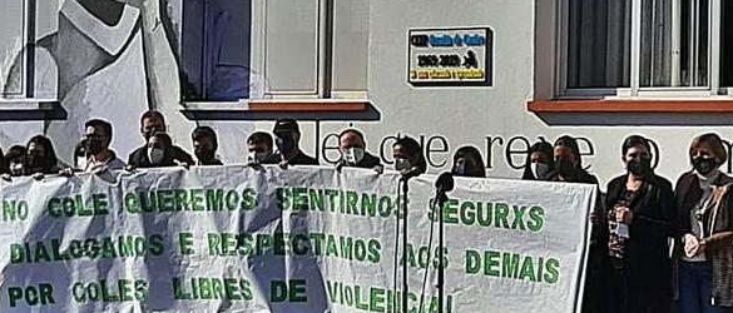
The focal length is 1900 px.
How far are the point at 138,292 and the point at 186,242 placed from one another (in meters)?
0.54

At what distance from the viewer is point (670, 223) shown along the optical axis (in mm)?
12262

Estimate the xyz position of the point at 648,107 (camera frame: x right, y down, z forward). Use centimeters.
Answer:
(203, -36, 1367)

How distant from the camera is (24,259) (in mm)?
14129

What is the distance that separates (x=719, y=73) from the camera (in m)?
13.8

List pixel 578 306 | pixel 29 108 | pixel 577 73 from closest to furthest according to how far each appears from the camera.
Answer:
pixel 578 306, pixel 577 73, pixel 29 108

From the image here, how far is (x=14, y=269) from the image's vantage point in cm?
1415

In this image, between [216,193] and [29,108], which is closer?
[216,193]

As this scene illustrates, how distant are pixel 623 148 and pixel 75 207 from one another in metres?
4.05

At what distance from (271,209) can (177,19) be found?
3.56 meters

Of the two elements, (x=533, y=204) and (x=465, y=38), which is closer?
(x=533, y=204)

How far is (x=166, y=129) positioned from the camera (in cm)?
1603

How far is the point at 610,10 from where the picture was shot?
14419mm

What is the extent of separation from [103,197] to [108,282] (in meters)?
0.63

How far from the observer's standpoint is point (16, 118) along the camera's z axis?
17.3 metres

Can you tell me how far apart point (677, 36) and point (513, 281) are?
2.80 metres

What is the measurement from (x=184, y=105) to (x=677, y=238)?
5367 millimetres

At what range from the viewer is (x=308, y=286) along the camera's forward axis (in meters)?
13.2

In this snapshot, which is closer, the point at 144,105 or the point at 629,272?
the point at 629,272

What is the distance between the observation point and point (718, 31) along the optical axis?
13809 millimetres

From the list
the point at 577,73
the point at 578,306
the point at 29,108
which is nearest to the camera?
the point at 578,306

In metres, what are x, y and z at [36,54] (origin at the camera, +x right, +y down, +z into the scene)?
(-3.04, -0.94, 17.45)

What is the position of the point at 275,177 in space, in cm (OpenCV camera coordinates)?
(-64, 14, 1325)
